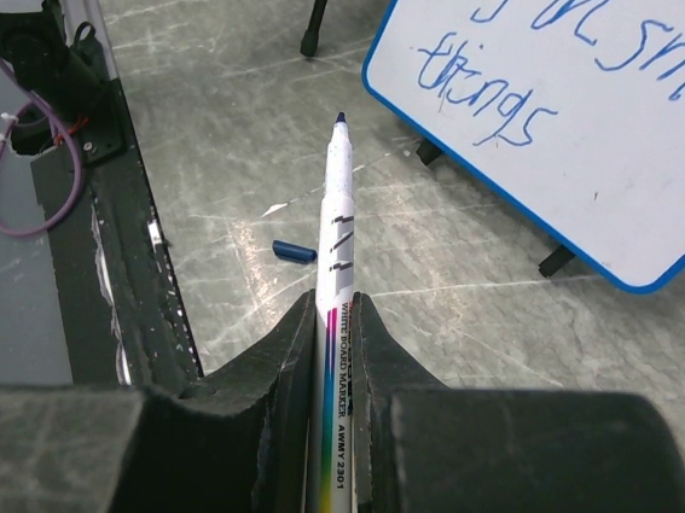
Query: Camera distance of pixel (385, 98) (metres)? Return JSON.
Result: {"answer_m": 0.421}
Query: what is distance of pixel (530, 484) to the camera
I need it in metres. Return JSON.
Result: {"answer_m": 0.030}
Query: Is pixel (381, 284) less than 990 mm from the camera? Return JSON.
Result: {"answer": true}
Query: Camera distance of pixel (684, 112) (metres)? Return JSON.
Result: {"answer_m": 0.279}
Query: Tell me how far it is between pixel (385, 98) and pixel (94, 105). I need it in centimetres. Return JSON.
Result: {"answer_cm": 35.4}
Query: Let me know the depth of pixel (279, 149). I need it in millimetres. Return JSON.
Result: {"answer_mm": 492}
